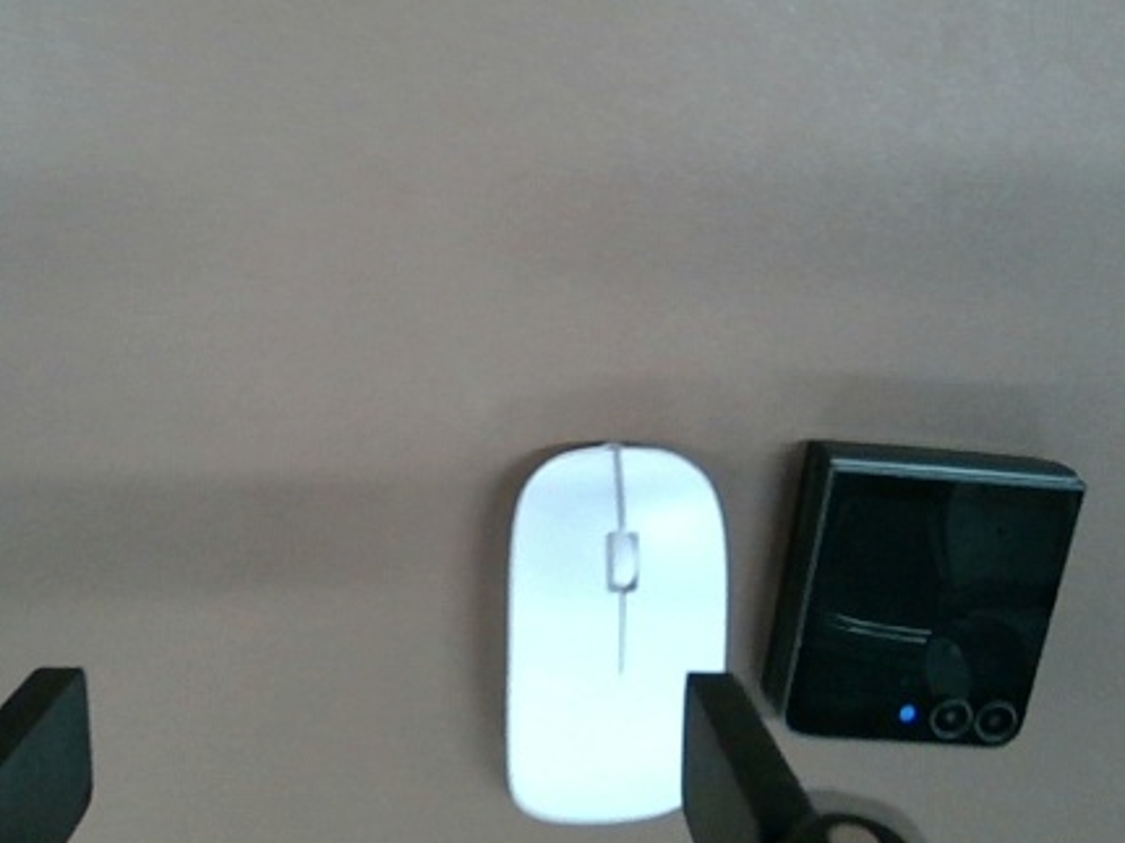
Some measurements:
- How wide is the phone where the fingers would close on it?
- 3.0 inches
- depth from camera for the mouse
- 10.4 inches
